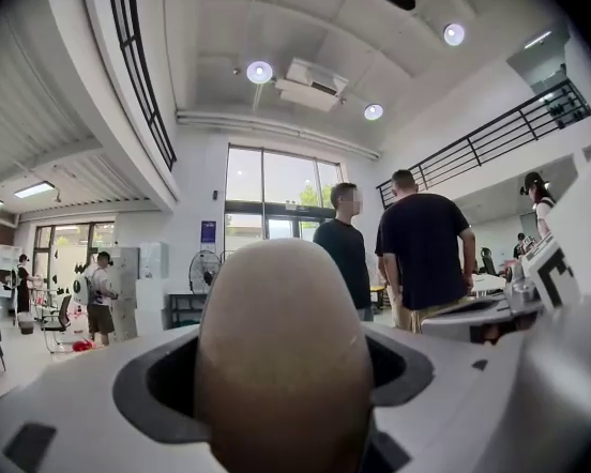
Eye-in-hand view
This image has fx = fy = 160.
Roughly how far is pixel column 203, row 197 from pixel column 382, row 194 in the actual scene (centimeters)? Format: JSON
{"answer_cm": 554}

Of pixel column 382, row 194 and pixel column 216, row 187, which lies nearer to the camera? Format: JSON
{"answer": "pixel column 216, row 187"}

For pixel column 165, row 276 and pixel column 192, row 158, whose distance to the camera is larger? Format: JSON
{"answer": "pixel column 192, row 158"}

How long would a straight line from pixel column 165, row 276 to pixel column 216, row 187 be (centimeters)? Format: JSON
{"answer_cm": 209}

